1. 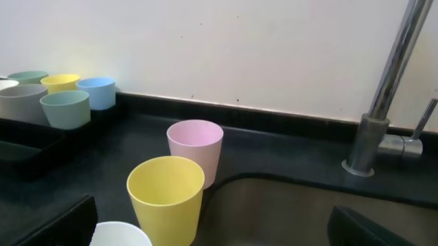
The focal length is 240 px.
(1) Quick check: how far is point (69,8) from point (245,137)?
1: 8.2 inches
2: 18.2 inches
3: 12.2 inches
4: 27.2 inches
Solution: 2
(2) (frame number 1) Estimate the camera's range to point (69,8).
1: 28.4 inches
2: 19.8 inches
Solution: 2
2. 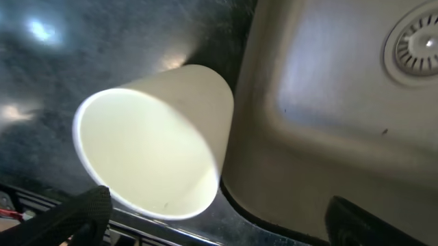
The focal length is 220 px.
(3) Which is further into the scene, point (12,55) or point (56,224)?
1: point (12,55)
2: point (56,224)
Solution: 1
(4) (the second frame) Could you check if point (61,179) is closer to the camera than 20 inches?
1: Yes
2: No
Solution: 1
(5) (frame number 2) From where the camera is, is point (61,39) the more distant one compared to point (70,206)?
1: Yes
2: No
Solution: 1
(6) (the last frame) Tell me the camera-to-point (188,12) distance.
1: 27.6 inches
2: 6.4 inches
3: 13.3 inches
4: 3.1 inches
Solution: 2
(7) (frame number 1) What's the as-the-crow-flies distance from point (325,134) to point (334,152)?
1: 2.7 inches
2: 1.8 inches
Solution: 2
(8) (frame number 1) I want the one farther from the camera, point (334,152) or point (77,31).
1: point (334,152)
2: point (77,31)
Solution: 2
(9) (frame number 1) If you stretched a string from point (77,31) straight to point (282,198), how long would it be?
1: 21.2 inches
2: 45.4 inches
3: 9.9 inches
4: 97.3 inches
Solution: 1
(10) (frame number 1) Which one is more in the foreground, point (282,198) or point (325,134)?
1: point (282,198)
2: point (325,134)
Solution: 1
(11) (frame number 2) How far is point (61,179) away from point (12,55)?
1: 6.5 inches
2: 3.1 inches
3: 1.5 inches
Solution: 1
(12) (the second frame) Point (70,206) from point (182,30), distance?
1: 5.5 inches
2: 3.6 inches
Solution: 1
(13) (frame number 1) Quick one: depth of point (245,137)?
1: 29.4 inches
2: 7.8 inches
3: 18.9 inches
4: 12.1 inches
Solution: 3
